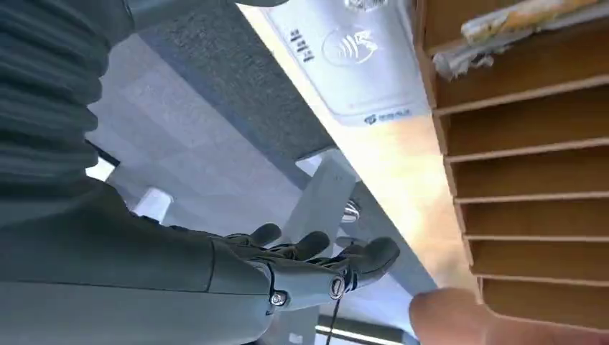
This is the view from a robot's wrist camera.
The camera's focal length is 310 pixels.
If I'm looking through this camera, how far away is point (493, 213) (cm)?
17.9 cm.
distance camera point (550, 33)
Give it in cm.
Approximately 14.5 cm.
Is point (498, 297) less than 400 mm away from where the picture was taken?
Yes.
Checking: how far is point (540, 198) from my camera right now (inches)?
Maybe 5.8 in.
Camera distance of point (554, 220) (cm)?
Maybe 16.1 cm.
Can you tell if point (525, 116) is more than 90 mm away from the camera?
Yes.
